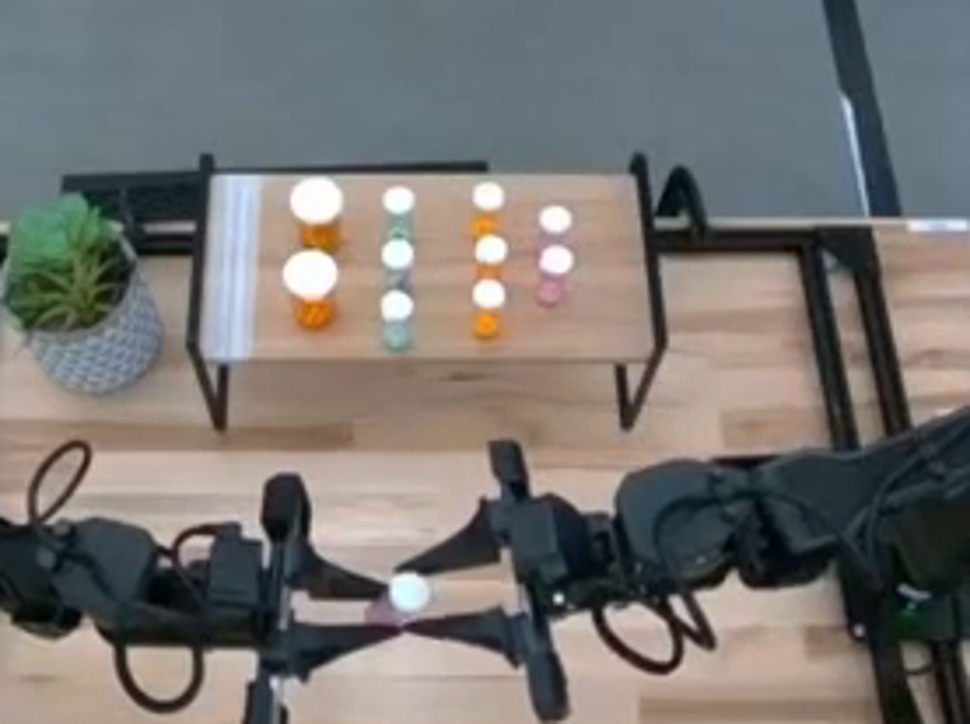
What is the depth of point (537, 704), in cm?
66.5
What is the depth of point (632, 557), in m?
0.695
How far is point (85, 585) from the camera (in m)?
0.697
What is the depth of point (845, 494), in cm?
68.1
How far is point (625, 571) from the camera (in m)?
0.695
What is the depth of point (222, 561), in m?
0.715
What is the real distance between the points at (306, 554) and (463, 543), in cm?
11.3
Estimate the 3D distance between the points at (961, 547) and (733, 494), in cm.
35.8
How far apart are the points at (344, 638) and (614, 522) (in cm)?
19.7
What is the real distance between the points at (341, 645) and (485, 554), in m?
0.117
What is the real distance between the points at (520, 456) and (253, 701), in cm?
23.6
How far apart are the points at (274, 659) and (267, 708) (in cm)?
3.6
